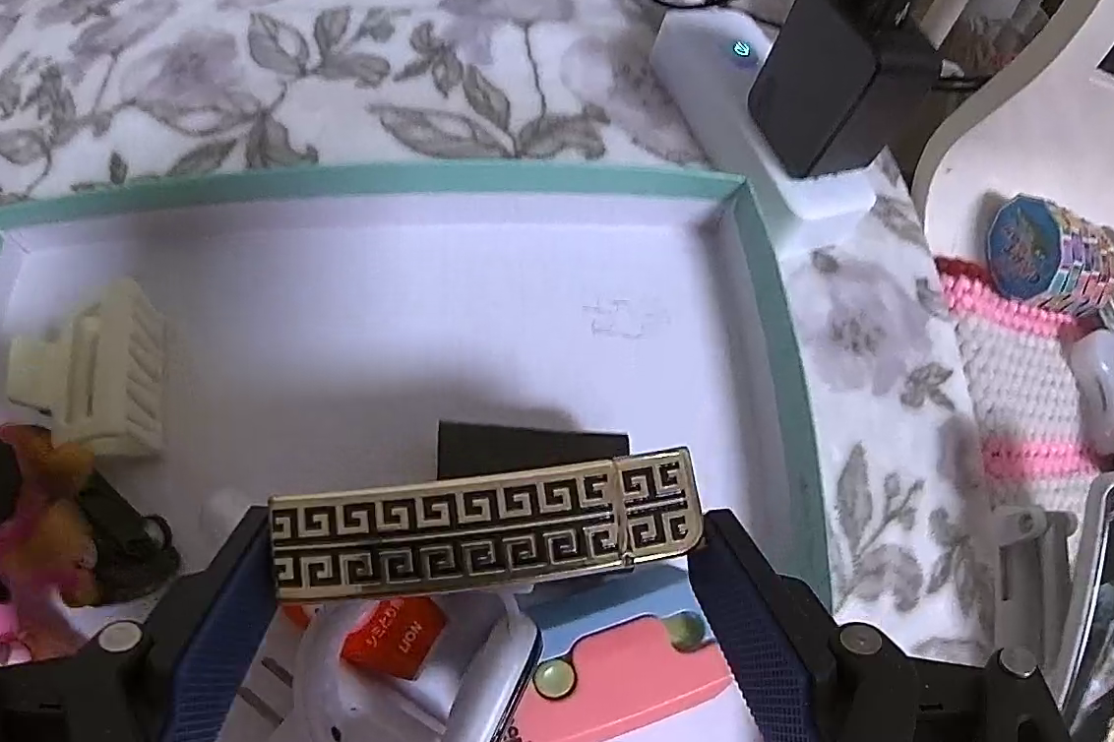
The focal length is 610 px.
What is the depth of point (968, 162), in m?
0.213
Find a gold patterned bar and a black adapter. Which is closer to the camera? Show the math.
Gold patterned bar: at (606, 515), depth: about 10.3 cm
Black adapter: at (835, 89), depth: about 15.3 cm
Compare the depths: 10.3 < 15.3
Closer to the camera: gold patterned bar
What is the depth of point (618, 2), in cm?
26.6
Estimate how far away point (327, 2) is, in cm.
26.0
